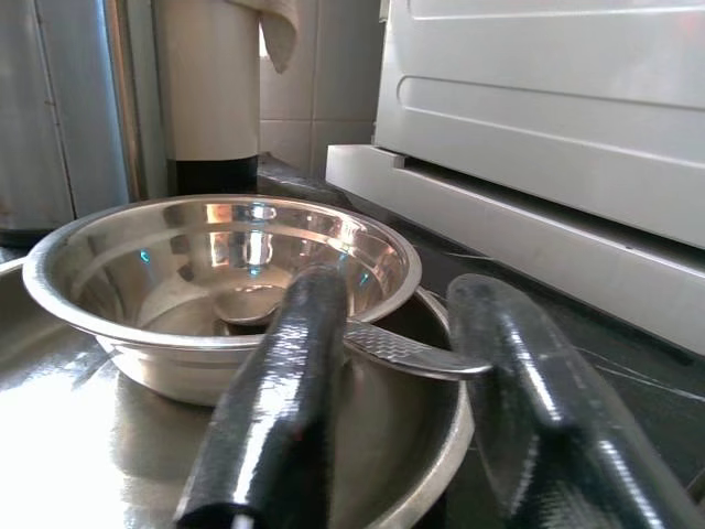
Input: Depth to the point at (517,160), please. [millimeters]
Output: approx. 371 millimeters
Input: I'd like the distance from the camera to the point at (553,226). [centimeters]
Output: approx. 34.6 centimeters
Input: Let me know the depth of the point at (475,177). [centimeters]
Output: approx. 43.2 centimeters
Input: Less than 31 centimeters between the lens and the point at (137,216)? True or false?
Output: true
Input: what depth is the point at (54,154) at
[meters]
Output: approx. 0.268 meters
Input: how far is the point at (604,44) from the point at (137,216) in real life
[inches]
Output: approx. 12.6 inches
